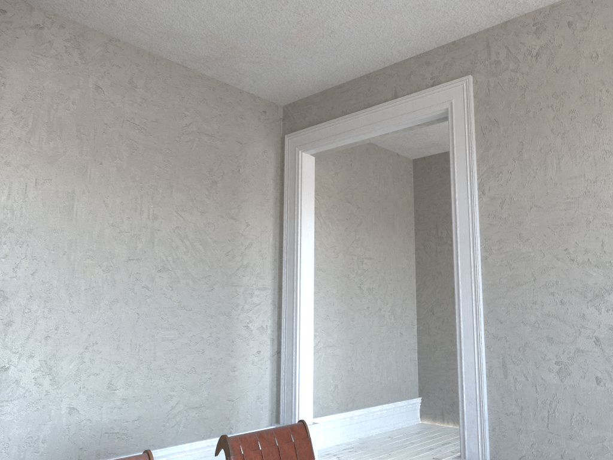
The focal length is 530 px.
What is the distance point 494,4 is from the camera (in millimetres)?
3552

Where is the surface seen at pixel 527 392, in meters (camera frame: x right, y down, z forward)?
(1.24, 1.02, 3.32)

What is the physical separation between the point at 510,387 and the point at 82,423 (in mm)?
2808

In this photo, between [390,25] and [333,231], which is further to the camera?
[333,231]

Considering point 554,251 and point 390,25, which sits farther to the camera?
point 390,25

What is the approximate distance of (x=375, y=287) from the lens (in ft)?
19.9

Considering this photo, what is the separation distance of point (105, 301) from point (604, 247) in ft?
10.7

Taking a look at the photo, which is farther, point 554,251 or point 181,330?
point 181,330

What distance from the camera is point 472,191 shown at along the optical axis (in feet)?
12.2

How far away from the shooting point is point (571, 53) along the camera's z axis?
3412mm

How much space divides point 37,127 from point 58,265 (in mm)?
923

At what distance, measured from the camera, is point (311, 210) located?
498 centimetres

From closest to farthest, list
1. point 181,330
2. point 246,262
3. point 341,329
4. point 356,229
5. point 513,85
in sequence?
point 513,85
point 181,330
point 246,262
point 341,329
point 356,229

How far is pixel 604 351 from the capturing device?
3063mm

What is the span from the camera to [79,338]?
140 inches

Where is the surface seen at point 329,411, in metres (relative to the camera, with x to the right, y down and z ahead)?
(0.00, 1.81, 5.28)

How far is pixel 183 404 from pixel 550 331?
2.71m

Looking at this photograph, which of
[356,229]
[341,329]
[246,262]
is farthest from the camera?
[356,229]

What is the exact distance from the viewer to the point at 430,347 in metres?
6.45

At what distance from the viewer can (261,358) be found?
4.70 m

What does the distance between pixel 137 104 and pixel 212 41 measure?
750 millimetres

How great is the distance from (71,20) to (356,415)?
14.4ft

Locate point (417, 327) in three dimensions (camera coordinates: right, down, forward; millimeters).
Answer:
(1099, 1220, 6608)
